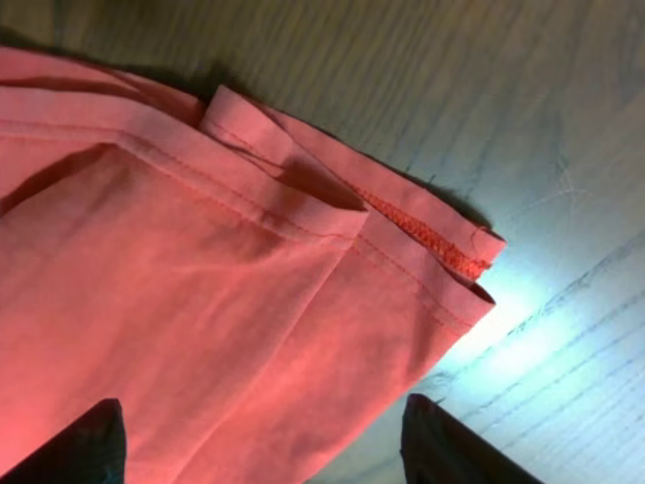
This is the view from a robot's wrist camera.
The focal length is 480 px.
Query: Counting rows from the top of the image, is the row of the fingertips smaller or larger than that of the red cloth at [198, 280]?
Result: The row number is larger for the fingertips.
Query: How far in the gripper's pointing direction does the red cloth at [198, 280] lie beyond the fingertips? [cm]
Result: Looking down the gripper's axis, the fingertips are behind the red cloth at [198, 280] by 10.7cm.
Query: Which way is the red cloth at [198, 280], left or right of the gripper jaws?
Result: In this image, the red cloth at [198, 280] sits on the gripper's left.
